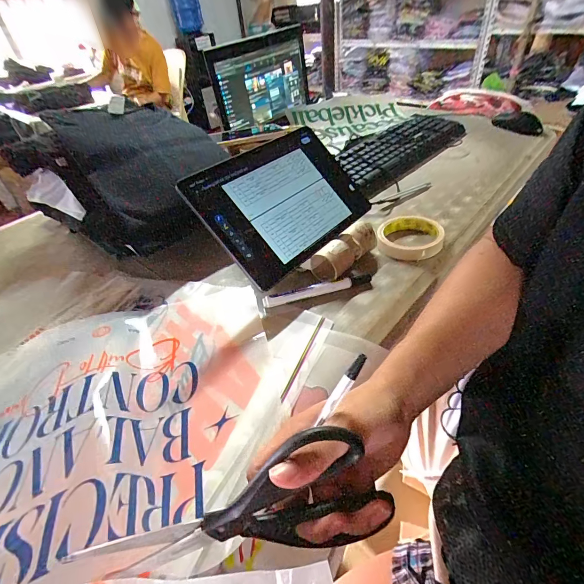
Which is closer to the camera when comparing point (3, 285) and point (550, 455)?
point (550, 455)

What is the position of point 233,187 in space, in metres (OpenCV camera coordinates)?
(-0.074, -0.132, 0.431)

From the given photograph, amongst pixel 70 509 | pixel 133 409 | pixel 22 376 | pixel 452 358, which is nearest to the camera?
pixel 70 509

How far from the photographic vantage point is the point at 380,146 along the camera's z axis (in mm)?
749

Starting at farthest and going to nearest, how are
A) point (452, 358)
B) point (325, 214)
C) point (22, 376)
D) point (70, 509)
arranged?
point (325, 214), point (22, 376), point (452, 358), point (70, 509)

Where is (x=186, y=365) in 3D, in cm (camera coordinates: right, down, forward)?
(-11.5, 8.1, 37.3)

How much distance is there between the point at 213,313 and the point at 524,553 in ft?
1.303

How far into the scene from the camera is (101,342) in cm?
38.0

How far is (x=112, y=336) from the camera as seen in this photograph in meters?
0.391

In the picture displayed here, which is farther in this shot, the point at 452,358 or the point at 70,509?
the point at 452,358

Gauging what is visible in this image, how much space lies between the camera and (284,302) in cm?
42.9

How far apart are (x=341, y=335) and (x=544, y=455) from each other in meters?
0.237

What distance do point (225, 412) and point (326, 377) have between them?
104 millimetres

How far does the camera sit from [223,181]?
42.8cm

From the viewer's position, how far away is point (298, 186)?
0.485m

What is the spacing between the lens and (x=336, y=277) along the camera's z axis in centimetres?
44.5

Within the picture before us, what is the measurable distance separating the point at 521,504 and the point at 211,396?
12.92 inches

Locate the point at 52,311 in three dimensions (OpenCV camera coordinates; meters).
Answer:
(-0.335, 0.027, 0.476)

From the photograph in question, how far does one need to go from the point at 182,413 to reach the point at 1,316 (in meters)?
0.348

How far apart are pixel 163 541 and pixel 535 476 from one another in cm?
35.5

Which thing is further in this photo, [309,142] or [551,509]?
[309,142]

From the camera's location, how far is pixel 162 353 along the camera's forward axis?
0.387 m

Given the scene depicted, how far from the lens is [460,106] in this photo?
1.182 metres
